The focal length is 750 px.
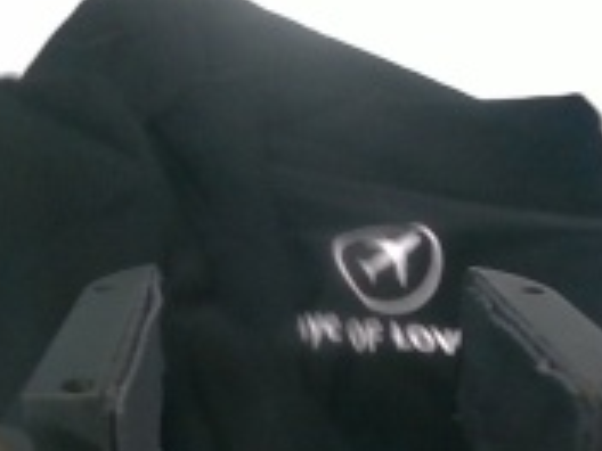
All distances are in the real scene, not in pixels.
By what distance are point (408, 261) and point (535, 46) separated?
0.333ft

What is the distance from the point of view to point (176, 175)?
169mm

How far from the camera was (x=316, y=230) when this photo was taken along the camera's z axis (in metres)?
0.161

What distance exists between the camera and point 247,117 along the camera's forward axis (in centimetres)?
18.3

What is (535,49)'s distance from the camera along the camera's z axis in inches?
8.81

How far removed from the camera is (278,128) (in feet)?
0.606

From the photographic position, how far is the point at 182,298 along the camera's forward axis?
0.472 feet

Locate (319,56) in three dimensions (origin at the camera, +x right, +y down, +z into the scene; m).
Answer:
(0.005, -0.046, 0.208)

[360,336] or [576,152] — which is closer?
[360,336]

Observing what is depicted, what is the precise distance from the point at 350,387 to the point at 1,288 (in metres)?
0.071

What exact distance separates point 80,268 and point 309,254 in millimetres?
46

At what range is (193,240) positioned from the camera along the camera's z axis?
0.517 ft

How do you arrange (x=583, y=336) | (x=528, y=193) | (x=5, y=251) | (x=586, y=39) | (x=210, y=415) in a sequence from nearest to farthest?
(x=583, y=336) → (x=210, y=415) → (x=5, y=251) → (x=528, y=193) → (x=586, y=39)

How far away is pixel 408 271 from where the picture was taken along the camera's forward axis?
153 mm

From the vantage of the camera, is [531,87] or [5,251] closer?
[5,251]

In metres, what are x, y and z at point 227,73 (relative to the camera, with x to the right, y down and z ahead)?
(-0.020, -0.039, 0.197)

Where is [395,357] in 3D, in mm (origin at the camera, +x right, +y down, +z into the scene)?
(17, 24, 135)

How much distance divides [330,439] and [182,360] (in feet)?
0.099

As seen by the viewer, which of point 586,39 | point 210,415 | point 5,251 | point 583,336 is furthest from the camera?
point 586,39

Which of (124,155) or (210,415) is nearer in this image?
(210,415)

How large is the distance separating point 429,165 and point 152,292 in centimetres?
10.3

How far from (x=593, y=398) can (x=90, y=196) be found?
0.117 m

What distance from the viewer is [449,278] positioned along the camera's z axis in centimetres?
15.6
